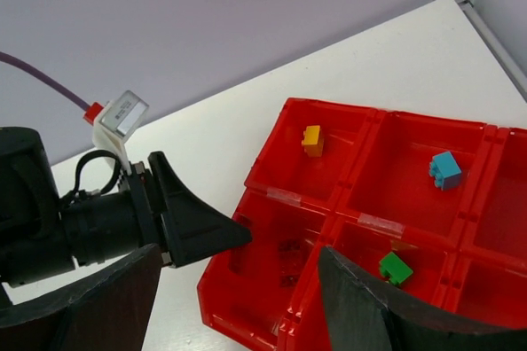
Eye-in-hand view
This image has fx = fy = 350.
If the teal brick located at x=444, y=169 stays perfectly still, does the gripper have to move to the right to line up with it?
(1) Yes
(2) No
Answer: 1
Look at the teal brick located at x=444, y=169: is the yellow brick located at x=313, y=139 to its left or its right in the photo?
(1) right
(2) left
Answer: 2
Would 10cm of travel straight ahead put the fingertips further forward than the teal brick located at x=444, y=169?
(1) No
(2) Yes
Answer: 1
